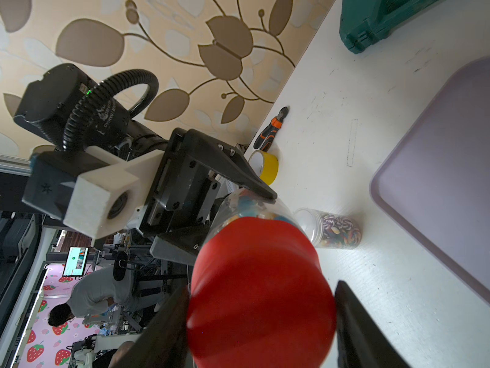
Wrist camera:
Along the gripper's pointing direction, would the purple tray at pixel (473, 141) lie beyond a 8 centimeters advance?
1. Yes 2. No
1
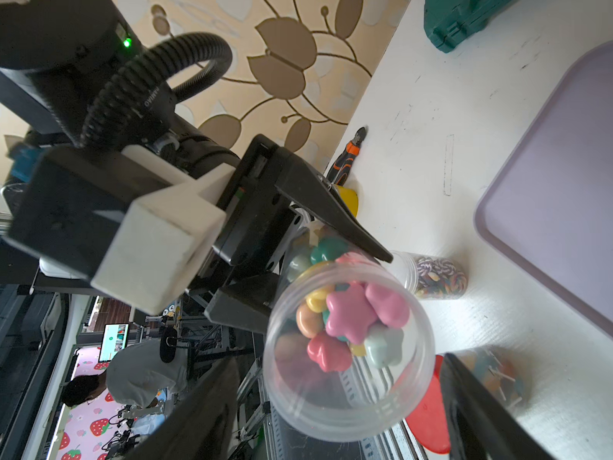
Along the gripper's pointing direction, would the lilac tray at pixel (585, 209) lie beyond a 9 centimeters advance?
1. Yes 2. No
1
